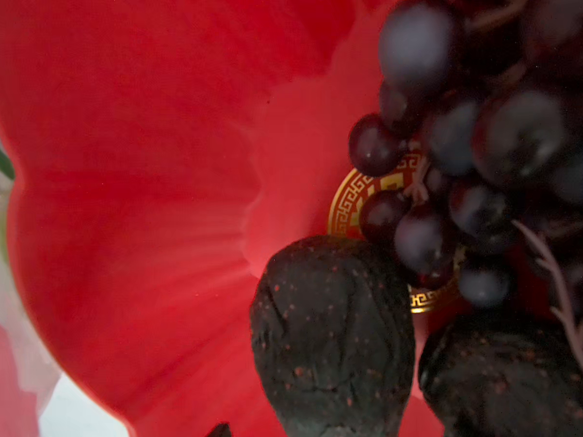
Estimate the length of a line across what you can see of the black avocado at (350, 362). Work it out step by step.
Physical size ~ 4.9 cm
Opposite edges: (255, 366), (414, 360)
Apparent size = sqrt((414 - 255)**2 + (366 - 360)**2) = 159 px
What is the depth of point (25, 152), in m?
0.094
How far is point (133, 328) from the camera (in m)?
0.126
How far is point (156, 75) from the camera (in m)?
0.103
